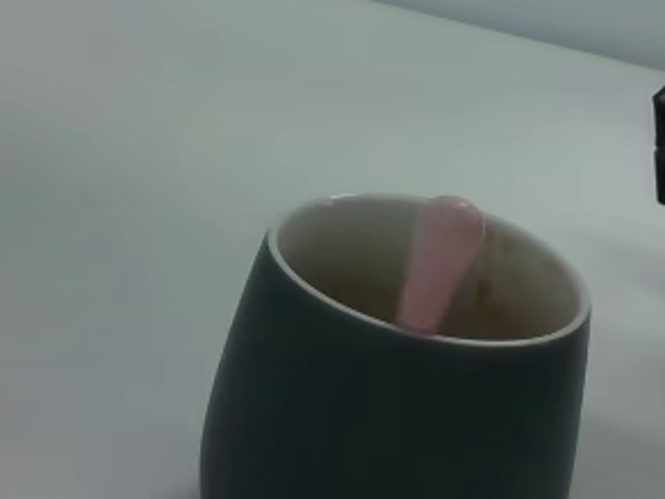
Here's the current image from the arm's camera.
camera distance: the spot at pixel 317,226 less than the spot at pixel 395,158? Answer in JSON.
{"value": true}
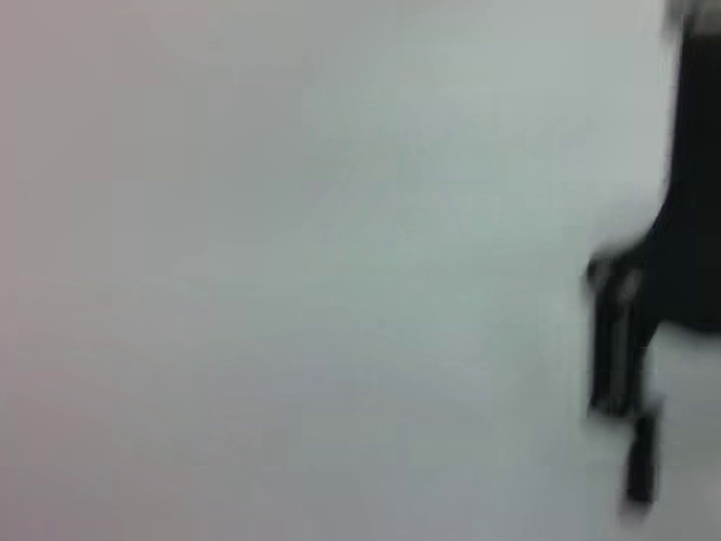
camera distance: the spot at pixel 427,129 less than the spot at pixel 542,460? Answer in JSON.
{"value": false}
